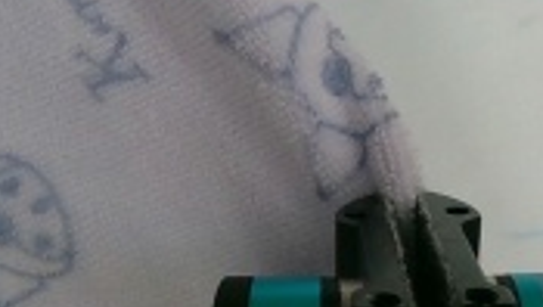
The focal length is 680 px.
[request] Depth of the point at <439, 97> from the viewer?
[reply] 0.153 m or so.
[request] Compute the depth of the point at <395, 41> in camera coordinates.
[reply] I'd say 0.152 m.
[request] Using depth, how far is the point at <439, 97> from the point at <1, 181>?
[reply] approx 0.092 m
